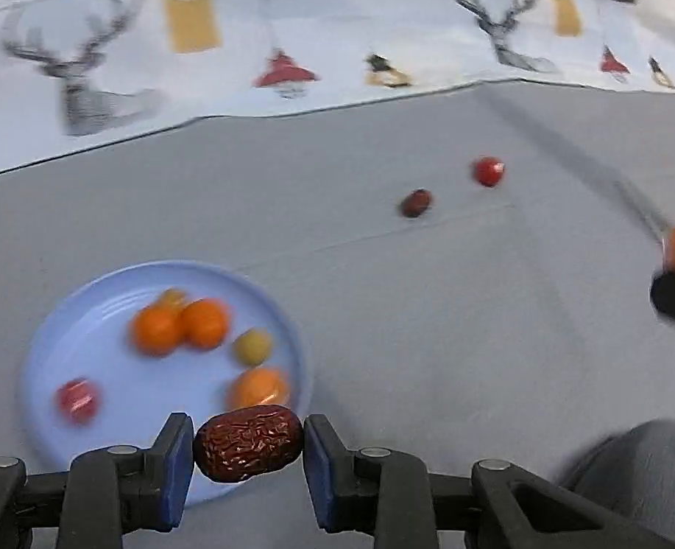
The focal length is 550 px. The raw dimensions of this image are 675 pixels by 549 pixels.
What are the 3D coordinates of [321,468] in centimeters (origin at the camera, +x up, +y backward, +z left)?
(-4.1, -11.1, 0.3)

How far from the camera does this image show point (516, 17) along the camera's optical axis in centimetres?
77.1

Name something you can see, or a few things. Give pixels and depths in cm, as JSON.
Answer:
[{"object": "yellowish round fruit", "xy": [251, 346], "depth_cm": 38.8}, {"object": "blue plate", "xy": [62, 333], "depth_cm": 36.8}, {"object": "dark red wrinkled date", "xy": [248, 443], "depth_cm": 13.6}]

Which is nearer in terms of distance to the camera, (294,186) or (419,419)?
(419,419)

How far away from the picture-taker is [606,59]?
847mm

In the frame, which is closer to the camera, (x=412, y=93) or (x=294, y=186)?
(x=294, y=186)

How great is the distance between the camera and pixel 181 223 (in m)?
0.48

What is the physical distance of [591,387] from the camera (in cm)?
42.2

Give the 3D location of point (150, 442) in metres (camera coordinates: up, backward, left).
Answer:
(-0.113, -0.341, 0.124)

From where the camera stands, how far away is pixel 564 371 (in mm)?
429

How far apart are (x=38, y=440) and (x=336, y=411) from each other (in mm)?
212

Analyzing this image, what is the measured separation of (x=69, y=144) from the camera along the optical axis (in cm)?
53.3

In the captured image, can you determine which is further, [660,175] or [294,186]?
[660,175]

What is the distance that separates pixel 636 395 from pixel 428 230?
0.815 ft

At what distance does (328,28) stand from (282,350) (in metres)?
0.48

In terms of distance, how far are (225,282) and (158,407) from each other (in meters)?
0.11

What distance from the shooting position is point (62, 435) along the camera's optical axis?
32.3cm

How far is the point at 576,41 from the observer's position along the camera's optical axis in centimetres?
82.1
